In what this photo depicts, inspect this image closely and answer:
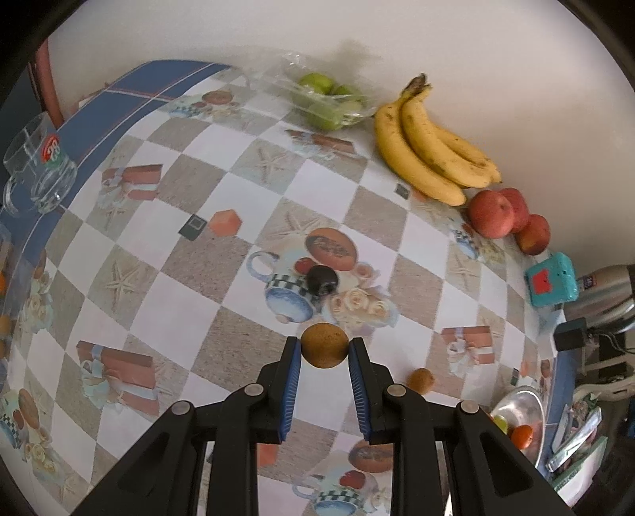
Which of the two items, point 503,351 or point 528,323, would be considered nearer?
point 503,351

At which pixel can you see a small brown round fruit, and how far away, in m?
(324, 345), 0.122 m

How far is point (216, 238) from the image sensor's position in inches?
8.13

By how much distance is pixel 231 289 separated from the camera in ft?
0.647

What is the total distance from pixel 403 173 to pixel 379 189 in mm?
47

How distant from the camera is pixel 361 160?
0.940ft

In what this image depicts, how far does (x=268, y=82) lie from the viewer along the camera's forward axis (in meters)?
0.232

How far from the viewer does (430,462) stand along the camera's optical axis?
43mm

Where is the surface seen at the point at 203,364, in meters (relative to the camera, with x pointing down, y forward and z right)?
(0.068, 0.171, -0.095)

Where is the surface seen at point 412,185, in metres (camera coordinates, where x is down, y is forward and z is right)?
(-0.126, 0.295, 0.122)

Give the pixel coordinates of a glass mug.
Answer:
[38,163]

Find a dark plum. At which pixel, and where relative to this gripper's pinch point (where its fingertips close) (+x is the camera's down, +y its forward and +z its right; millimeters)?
[322, 280], offset (-34, 69, 1)

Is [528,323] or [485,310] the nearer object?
[485,310]

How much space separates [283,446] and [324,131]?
36.3cm

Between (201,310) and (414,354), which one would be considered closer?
(201,310)

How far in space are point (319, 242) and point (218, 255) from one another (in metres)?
0.096

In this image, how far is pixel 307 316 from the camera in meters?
0.208

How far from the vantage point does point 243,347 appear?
0.185 m

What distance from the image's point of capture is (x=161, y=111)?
0.747 feet

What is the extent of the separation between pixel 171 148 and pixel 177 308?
19.1cm
